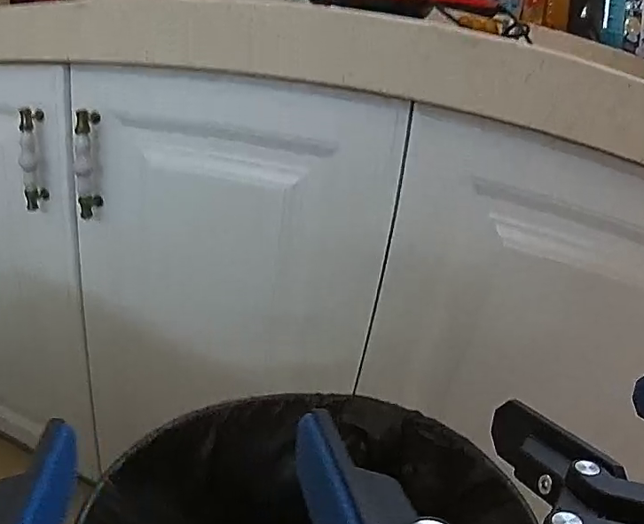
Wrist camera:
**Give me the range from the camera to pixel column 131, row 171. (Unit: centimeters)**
It's about 52.4 cm away.

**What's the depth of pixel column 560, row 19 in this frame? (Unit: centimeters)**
Around 86.0 cm.

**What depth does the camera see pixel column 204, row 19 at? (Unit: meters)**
The depth is 0.416 m.

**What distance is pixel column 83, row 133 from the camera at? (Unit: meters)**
I'd say 0.497 m.

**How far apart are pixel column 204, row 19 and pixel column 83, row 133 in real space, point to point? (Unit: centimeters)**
Around 18.0 cm.

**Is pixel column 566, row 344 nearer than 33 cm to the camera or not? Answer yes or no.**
no

